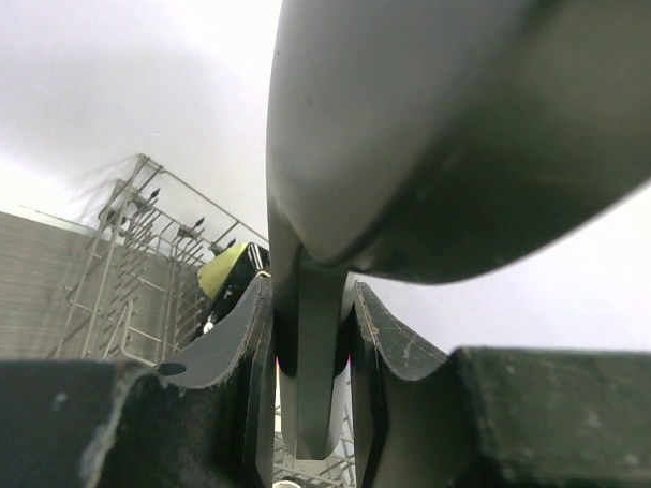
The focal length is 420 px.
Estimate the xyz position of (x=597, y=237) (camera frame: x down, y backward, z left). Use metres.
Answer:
(-0.012, -0.751, -0.490)

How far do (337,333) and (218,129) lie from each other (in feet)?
2.261

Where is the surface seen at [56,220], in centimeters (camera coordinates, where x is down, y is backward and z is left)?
(-4.0, -70.5, 45.7)

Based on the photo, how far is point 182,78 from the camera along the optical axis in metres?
0.643

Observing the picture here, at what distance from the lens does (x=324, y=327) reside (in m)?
0.112

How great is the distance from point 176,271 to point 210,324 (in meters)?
0.183

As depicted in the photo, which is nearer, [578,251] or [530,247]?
[530,247]

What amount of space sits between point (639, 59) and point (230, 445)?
0.246 ft

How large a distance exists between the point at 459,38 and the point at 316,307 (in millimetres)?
71

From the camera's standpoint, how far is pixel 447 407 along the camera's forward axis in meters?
0.042

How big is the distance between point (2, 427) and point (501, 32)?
62mm

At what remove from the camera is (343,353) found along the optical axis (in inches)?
4.88

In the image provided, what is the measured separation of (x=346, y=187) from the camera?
0.077m

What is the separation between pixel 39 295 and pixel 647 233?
974 millimetres

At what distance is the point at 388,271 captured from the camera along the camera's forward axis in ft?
0.278

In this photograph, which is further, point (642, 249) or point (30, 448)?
point (642, 249)

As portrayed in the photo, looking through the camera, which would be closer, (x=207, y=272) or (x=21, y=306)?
(x=21, y=306)

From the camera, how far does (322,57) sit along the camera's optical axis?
3.01 inches

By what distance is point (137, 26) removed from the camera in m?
0.563

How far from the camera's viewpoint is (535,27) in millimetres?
47

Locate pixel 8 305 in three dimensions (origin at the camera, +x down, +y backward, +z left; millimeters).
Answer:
(81, -553, 423)

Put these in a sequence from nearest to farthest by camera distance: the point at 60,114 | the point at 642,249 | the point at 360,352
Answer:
the point at 360,352 < the point at 60,114 < the point at 642,249

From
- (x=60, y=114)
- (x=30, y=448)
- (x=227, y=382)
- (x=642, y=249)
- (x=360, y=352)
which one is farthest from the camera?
(x=642, y=249)
